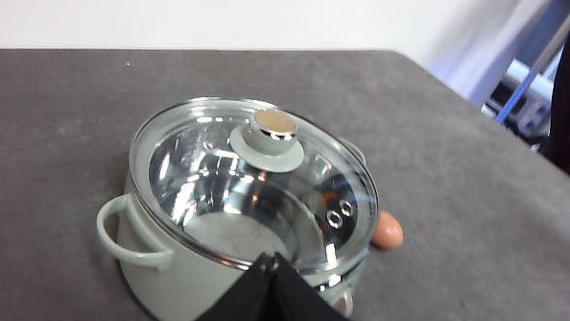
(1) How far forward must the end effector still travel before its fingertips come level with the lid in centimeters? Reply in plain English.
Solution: Still 36.6 cm.
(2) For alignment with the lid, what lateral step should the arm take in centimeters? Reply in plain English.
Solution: 3.5 cm to the left, roughly.
